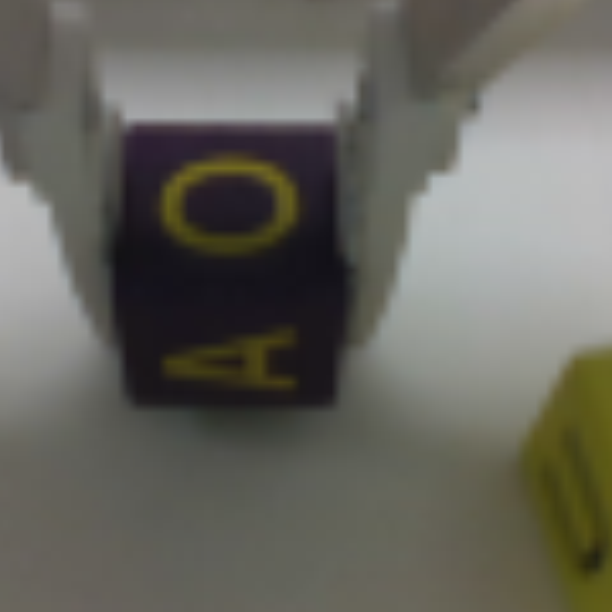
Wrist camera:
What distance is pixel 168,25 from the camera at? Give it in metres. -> It's 0.251 metres away.
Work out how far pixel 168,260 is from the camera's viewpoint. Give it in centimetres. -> That's 17.3 centimetres.
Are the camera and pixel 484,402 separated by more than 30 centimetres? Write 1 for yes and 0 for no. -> 0
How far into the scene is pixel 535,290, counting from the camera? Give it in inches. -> 8.7 inches.
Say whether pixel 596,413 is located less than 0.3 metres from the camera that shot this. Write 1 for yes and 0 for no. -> 1
